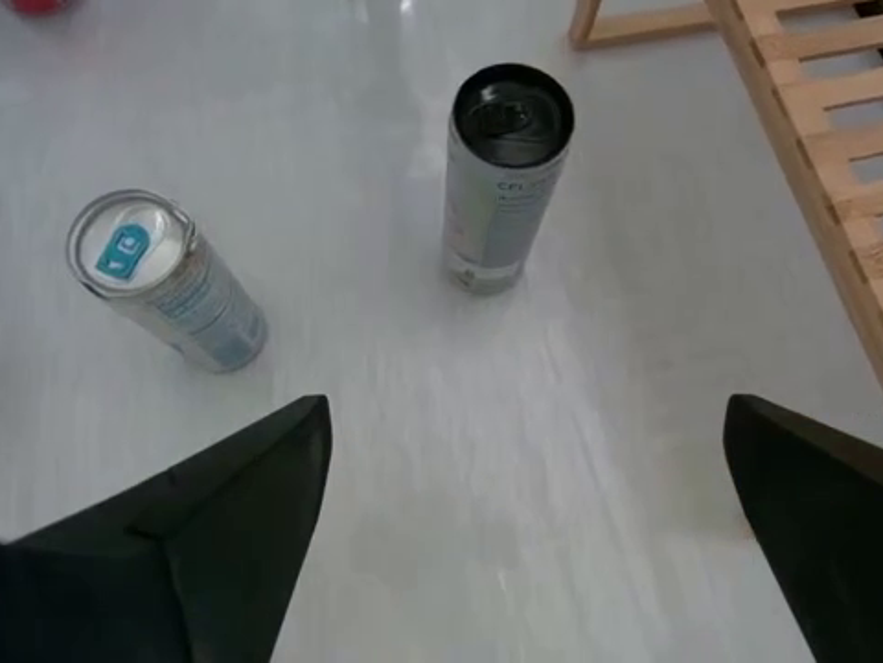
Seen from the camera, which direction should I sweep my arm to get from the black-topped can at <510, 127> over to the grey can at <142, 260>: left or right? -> left
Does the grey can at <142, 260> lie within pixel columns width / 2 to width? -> no
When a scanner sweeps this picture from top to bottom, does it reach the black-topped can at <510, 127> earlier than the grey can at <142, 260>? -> yes
